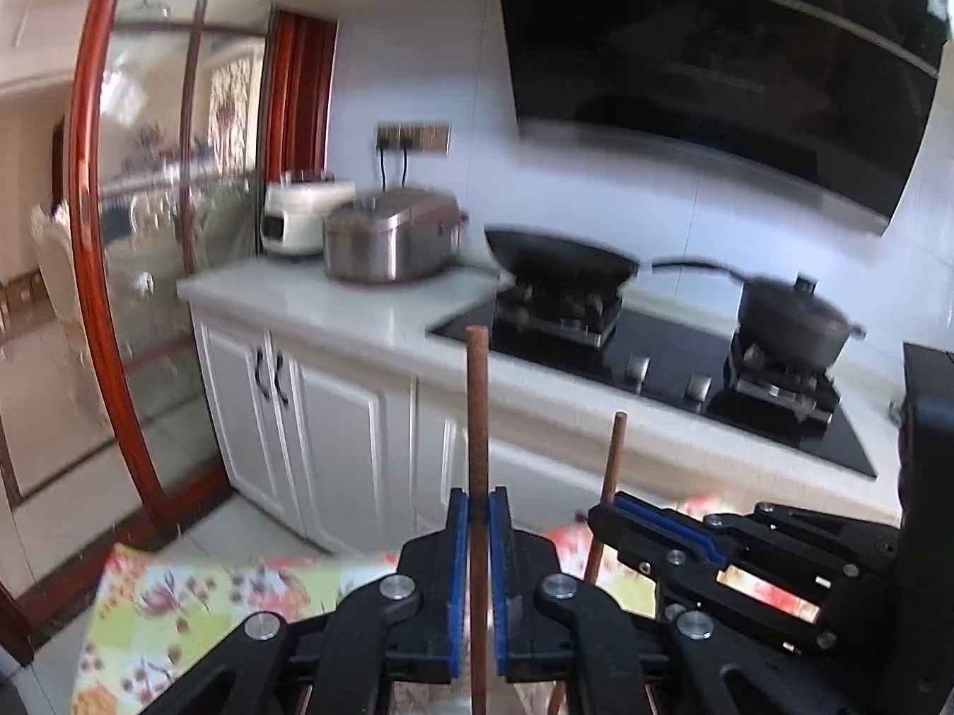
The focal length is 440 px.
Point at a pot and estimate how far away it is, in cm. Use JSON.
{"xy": [800, 330], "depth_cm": 56.7}
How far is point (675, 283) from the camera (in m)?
0.983
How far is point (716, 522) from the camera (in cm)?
14.8
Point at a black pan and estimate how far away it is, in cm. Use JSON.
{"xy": [537, 257], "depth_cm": 70.0}
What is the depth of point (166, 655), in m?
0.274
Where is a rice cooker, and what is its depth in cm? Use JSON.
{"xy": [298, 202], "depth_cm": 100.7}
